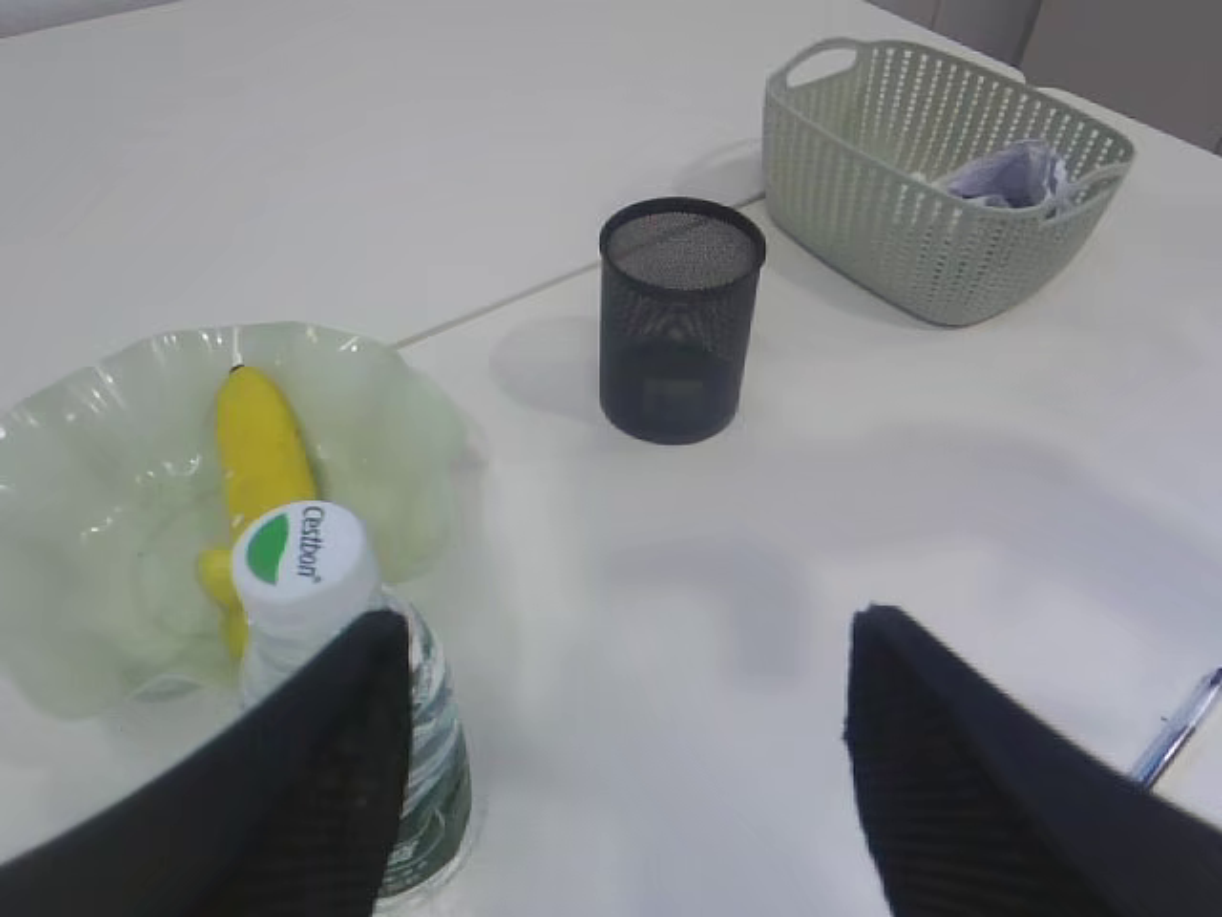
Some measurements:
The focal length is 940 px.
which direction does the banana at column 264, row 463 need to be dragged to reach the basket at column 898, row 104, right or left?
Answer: Right.
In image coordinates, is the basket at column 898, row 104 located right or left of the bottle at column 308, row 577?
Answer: Right.
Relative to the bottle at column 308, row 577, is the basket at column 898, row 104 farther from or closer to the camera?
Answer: Farther.
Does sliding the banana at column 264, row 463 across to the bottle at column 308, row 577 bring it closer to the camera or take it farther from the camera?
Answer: Closer.
